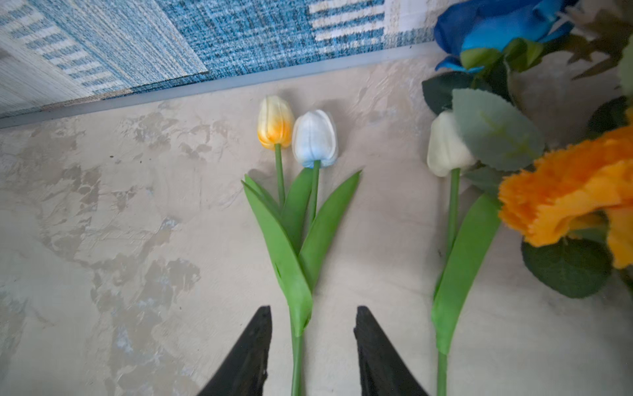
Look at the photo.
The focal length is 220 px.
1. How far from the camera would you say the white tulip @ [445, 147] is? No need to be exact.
Roughly 14 centimeters
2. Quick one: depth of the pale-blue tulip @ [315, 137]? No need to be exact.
Roughly 16 centimeters
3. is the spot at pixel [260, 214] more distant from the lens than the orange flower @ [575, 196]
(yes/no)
Yes
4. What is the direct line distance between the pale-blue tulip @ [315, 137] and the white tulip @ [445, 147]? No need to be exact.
Roughly 9 centimeters
